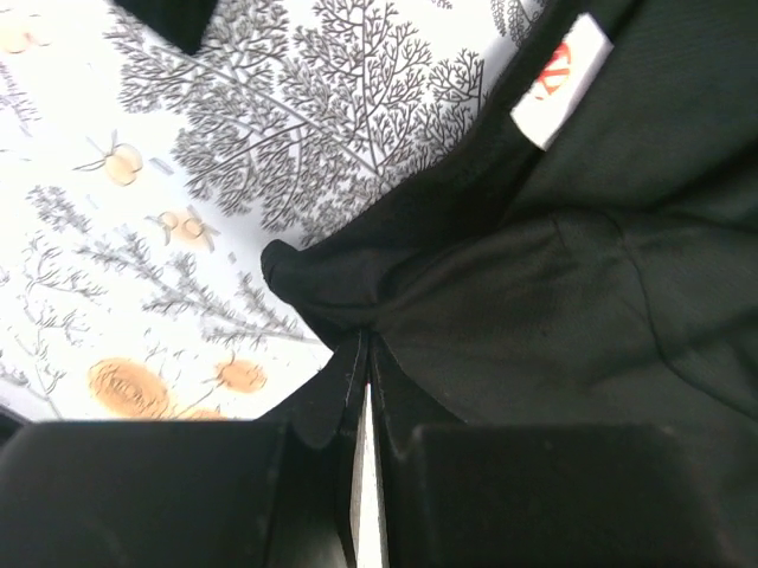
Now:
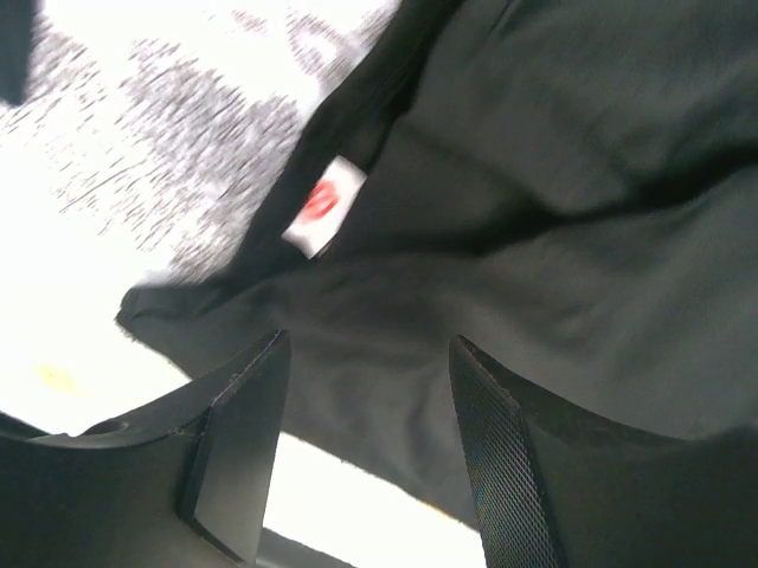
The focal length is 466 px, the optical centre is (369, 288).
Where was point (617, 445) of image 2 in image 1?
on the gripper
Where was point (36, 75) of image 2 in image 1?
[213, 26]
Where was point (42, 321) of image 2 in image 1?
[131, 313]
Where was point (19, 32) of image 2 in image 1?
out of view
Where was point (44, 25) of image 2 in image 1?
out of view
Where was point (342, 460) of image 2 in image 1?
hidden
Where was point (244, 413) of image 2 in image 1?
on the gripper
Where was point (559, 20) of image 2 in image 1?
out of view
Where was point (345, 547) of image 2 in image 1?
out of view
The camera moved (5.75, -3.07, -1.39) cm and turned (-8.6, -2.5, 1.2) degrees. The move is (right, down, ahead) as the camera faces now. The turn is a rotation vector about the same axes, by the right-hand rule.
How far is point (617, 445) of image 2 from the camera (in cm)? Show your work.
In image 1: it moves with the camera, so can't triangulate
Depth by eye ≈ 6.3 cm
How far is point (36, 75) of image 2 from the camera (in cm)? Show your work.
In image 1: (213, 26)
Lens distortion: small
Without the rotation = (213, 26) rotated by (8.6, 2.5, -1.2) degrees = (214, -67)
Shift in x = 214 − 36 = 178 px
Pixels from centre = 214 − 369 = -155 px
Depth = (focal length × move right − pixels from centre × move ahead) / shift = (466 × 5.75 − (-155) × (-1.39)) / 178 = (2679.5 − 215.45) / 178 = 2464.05 / 178 = 13.8 cm
